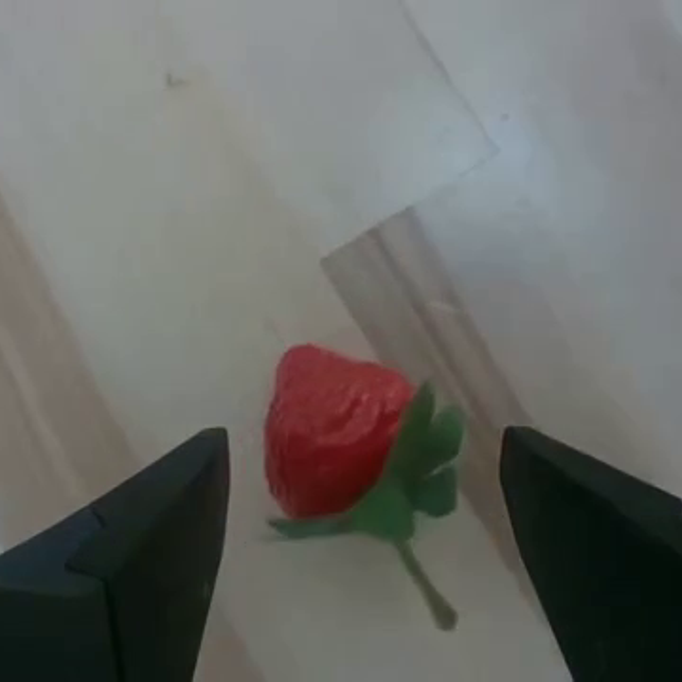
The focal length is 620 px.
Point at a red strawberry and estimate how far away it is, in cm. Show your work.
Location: (341, 396)
Edge pixels: (304, 517), (351, 361)
Span in pixels = √((351 − 304)² + (517 − 361)²) = 163 px
Actual span ≈ 2.8 cm
Distance = focal length × actual span ÷ span in pixels = 620 × 2.8 ÷ 163 = 10.7 cm
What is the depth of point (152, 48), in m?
0.134
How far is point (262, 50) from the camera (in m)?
0.132
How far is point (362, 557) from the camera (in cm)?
12.6
